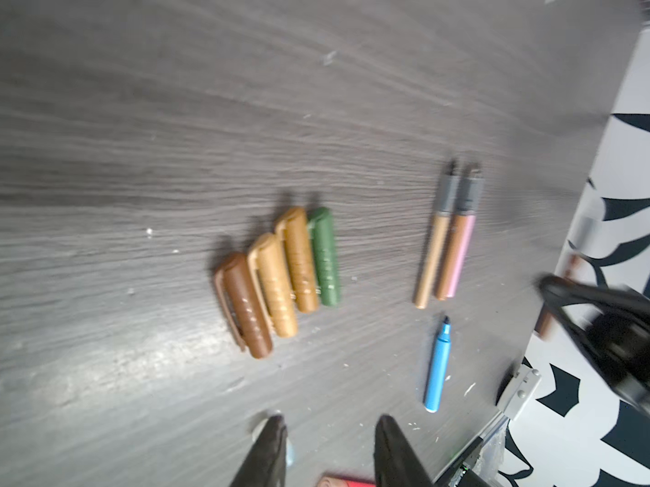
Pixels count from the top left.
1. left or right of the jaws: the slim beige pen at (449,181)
right
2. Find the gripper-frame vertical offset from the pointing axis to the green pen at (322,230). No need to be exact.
up 3 cm
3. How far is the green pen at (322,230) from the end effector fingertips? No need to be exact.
10 cm
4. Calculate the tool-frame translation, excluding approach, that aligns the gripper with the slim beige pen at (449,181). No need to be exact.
right 10 cm, up 3 cm
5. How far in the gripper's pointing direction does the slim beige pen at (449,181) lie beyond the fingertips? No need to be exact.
18 cm
